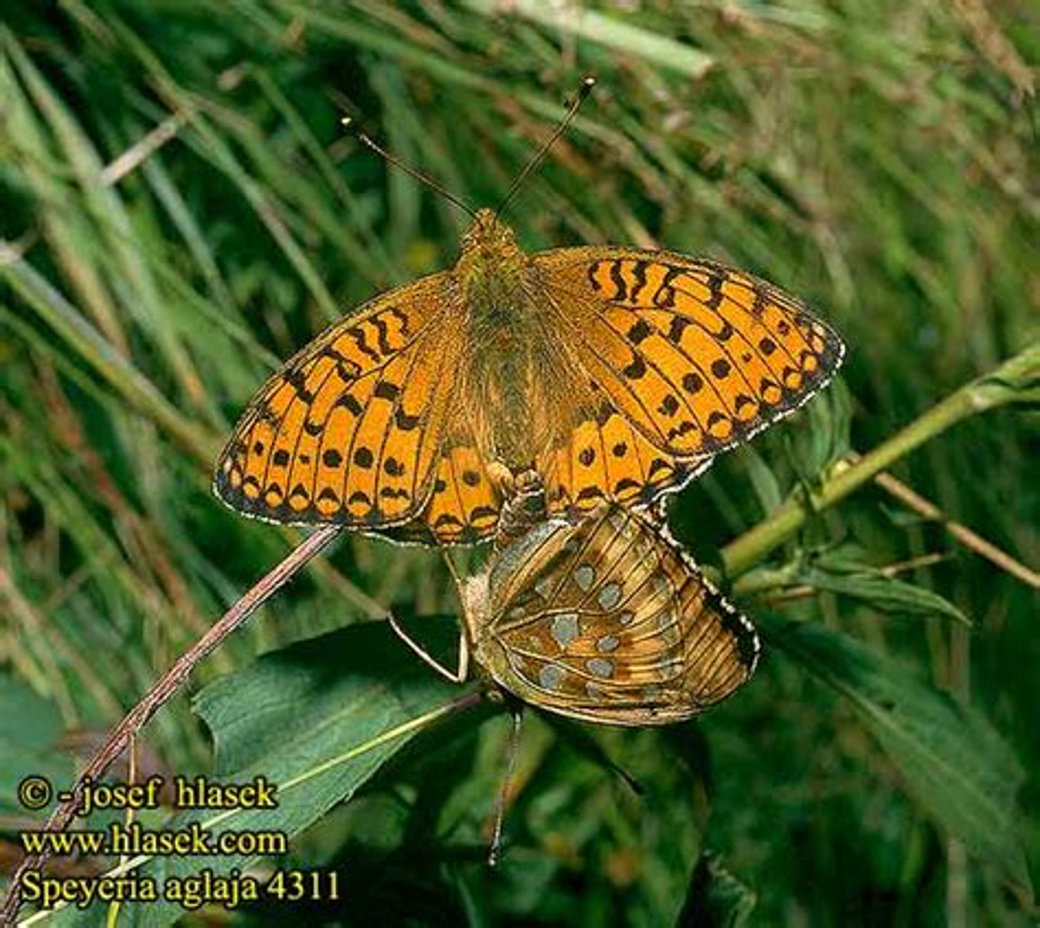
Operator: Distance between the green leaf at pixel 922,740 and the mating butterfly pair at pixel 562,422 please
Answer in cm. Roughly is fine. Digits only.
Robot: 4
